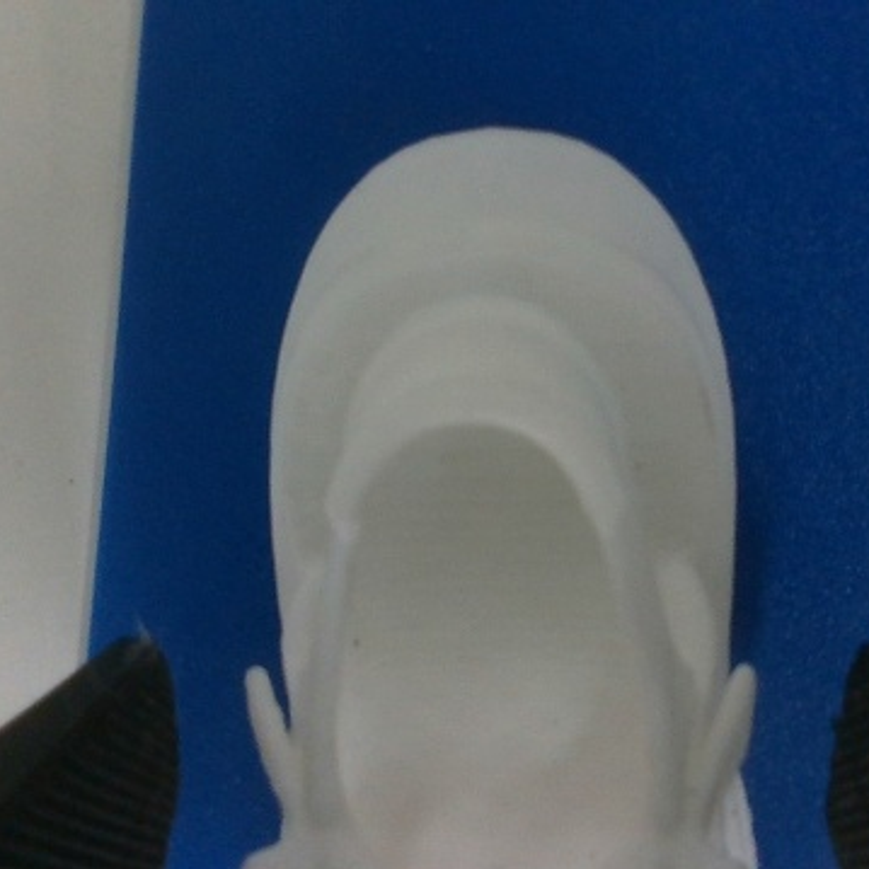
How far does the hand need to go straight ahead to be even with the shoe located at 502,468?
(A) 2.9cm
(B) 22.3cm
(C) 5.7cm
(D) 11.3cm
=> (A) 2.9cm
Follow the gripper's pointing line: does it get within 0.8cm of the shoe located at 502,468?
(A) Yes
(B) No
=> (B) No
